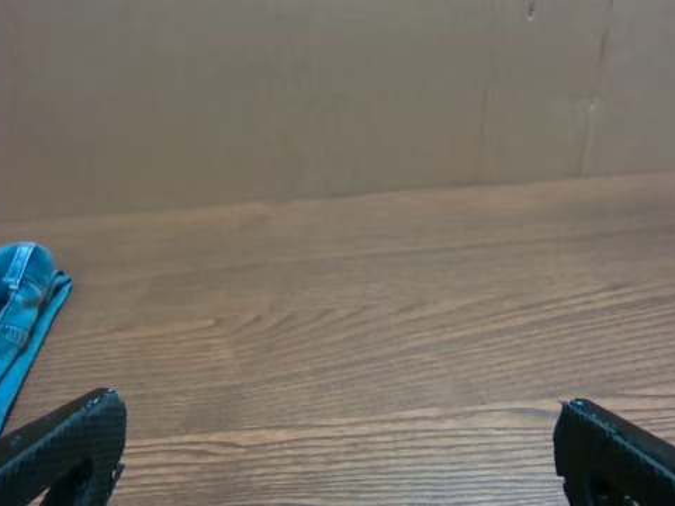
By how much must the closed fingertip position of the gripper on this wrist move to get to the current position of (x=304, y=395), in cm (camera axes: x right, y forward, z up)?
(-2.3, 22.3, -6.5)

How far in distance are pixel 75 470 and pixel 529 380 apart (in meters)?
0.301

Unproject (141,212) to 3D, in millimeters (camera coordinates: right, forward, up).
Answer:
(-262, 612, 53)

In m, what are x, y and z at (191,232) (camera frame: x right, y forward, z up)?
(-0.174, 0.551, 0.024)

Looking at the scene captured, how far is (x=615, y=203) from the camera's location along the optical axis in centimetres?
54.8

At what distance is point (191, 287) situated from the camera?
0.446m

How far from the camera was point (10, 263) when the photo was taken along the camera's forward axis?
371 millimetres

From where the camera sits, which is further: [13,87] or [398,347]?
[13,87]

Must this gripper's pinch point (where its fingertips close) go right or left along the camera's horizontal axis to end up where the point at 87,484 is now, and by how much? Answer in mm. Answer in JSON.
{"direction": "left", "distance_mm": 46}

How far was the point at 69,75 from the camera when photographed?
52.7 cm

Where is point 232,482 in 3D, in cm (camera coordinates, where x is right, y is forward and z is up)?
(-6.1, 26.4, -13.4)

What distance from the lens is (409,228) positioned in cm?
52.3

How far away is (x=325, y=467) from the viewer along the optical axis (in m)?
0.268

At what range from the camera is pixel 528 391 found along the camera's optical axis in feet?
1.009

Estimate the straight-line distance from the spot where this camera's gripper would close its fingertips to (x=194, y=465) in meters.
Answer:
0.221

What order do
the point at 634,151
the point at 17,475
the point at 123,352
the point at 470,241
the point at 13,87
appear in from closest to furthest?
1. the point at 17,475
2. the point at 123,352
3. the point at 470,241
4. the point at 13,87
5. the point at 634,151

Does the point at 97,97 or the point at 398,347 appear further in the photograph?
the point at 97,97

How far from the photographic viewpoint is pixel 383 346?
35.6cm

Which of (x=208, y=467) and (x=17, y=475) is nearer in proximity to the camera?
(x=17, y=475)

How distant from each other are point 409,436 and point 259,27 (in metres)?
0.457

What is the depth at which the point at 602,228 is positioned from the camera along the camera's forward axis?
0.498 meters

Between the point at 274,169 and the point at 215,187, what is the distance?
8.2cm

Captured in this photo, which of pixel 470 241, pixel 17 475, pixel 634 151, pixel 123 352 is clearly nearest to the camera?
pixel 17 475

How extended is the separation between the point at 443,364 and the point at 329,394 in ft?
0.285

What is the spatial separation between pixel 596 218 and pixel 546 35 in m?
0.229

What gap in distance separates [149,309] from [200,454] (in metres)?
0.176

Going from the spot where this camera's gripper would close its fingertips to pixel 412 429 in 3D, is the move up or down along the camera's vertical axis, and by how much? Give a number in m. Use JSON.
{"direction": "down", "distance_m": 0.078}
